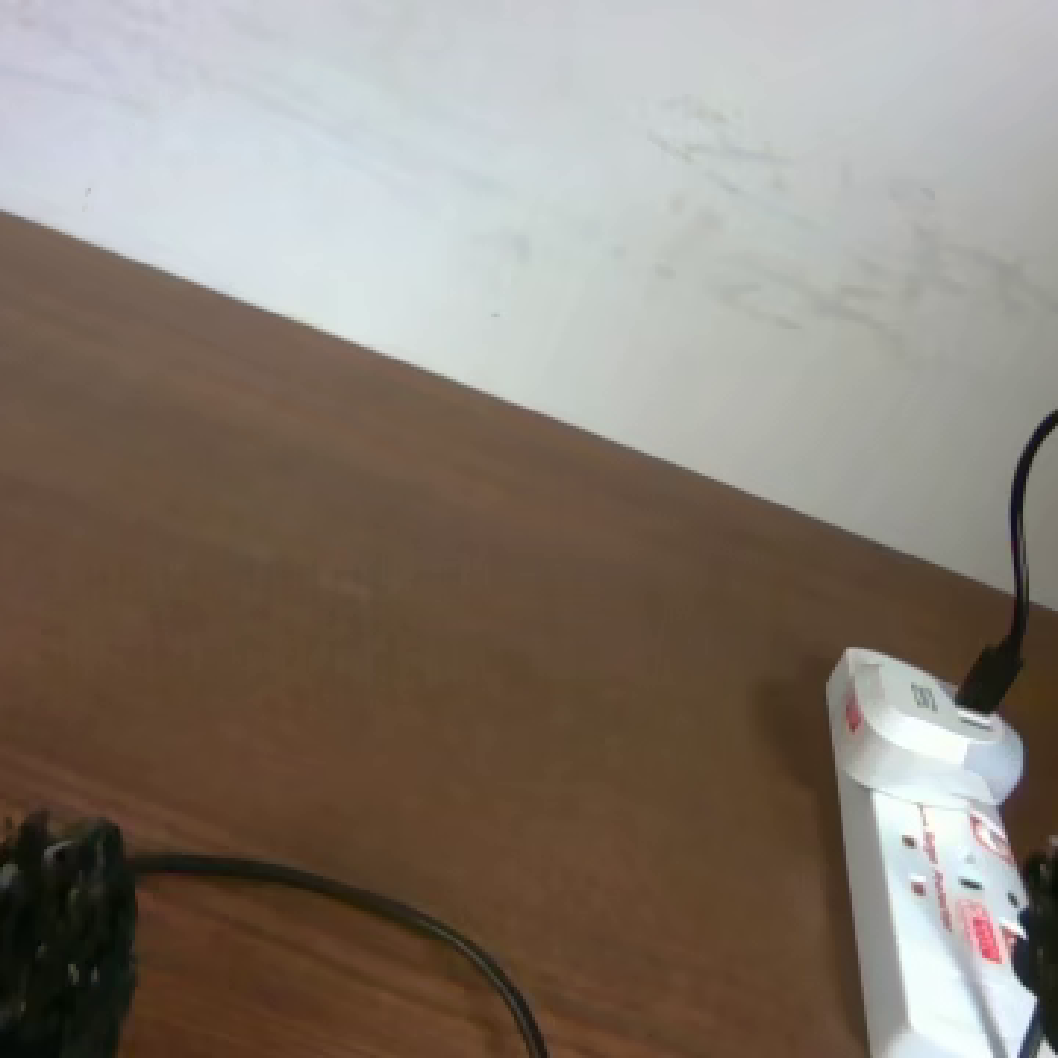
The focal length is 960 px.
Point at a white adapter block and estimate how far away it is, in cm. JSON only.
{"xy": [936, 883], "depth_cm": 33.4}
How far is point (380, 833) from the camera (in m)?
0.304
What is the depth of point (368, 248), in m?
0.590
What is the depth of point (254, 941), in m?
0.260
